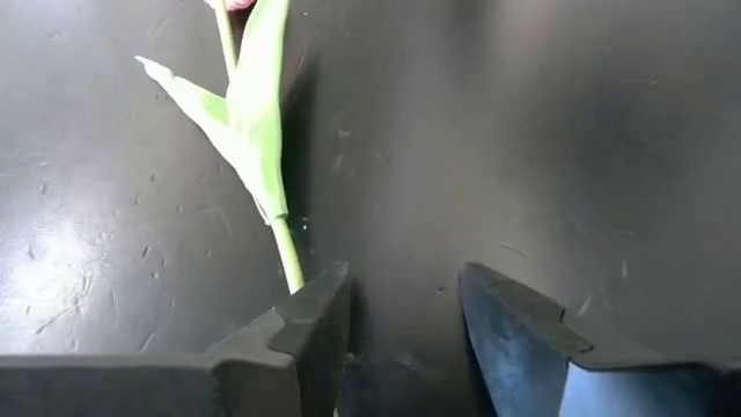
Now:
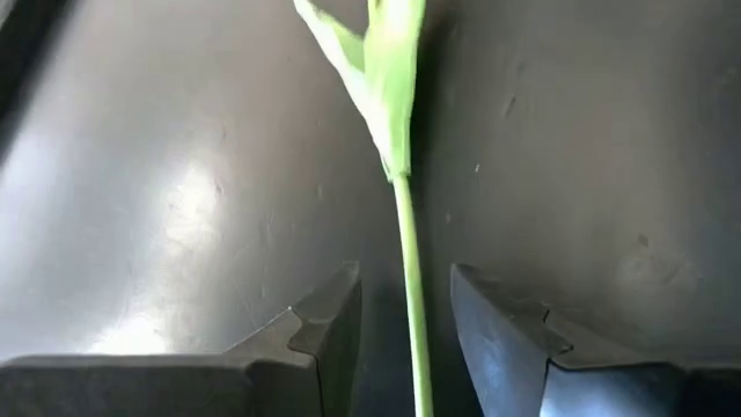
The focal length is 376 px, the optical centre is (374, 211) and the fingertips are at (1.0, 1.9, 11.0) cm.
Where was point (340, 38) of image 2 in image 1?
[199, 96]
